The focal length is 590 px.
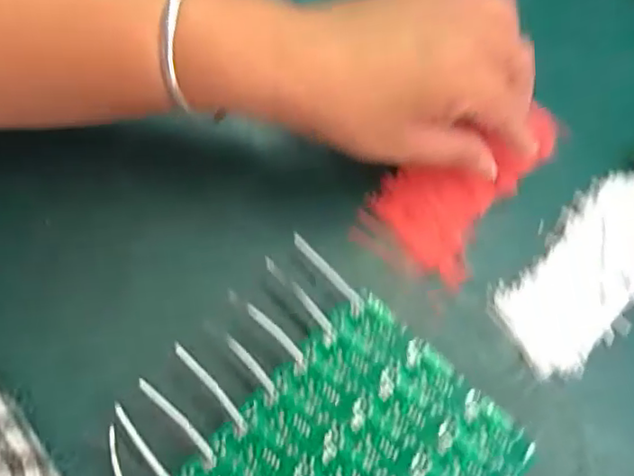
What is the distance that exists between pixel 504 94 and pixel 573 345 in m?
0.126

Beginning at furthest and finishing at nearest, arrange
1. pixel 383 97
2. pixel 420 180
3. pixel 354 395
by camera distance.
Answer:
pixel 420 180 → pixel 354 395 → pixel 383 97

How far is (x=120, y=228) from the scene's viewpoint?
1.069 ft

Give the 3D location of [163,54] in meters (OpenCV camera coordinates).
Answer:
(-0.061, -0.074, 0.251)

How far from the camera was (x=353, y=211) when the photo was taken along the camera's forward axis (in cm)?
30.9

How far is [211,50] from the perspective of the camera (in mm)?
248

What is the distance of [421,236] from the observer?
0.306m

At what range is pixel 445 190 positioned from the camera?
0.306 meters

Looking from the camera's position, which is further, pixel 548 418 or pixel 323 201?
pixel 323 201

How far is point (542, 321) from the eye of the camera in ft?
0.942

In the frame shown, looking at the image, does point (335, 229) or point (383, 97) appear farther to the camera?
point (335, 229)

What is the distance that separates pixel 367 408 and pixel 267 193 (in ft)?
0.415

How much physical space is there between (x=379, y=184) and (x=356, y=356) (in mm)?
91

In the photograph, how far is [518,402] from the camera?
28.3 cm

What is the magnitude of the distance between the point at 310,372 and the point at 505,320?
101 mm

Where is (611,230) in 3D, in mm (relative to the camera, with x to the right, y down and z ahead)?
(152, -4, 300)

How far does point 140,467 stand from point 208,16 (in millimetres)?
191

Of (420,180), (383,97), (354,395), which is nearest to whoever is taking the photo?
(383,97)

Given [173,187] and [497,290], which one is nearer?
[497,290]

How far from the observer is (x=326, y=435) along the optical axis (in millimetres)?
264

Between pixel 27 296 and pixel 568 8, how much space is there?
0.342 metres

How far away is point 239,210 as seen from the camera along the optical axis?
0.322m

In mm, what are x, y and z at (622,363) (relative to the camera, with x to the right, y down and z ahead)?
(153, 63, 285)
